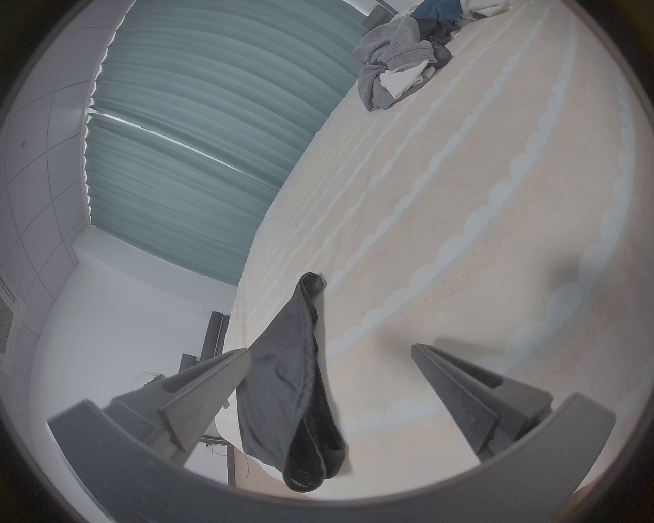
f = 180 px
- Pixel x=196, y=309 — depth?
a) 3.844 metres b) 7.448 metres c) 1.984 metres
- c
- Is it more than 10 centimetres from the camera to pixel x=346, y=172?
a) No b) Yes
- b
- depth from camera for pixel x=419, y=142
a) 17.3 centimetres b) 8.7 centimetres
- a
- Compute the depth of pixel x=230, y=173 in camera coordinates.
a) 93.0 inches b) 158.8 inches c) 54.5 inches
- c
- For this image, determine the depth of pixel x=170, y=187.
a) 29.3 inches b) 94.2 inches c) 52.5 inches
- c
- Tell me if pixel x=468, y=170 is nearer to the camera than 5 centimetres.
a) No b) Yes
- a
